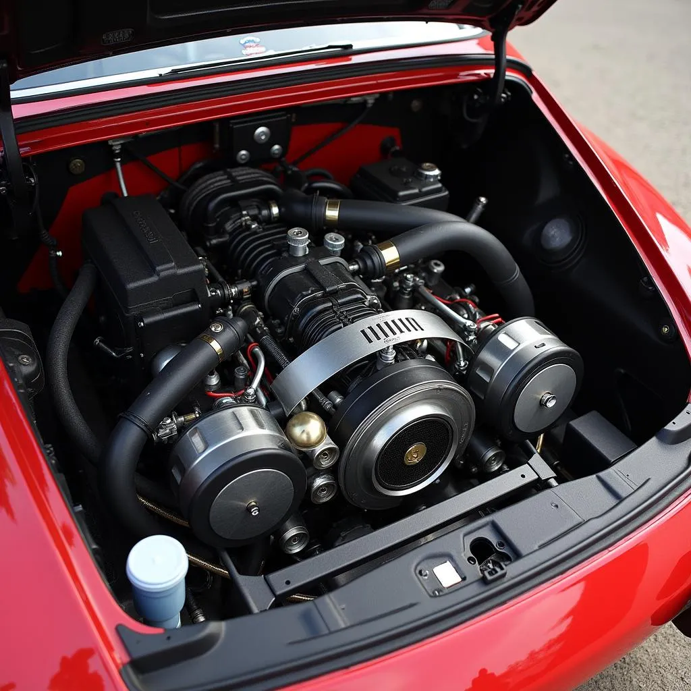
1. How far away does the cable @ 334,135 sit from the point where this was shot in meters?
That's 2.41 m.
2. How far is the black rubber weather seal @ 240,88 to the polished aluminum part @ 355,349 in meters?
It's about 0.61 m.
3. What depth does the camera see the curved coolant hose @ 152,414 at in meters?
Approximately 1.82 m.
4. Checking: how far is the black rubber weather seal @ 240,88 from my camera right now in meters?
Around 2.15 m.
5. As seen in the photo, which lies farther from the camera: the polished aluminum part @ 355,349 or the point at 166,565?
The polished aluminum part @ 355,349 is the more distant one.
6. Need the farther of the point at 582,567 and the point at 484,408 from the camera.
The point at 484,408, I'd say.
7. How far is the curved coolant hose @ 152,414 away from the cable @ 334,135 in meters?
Looks like 0.86 m.
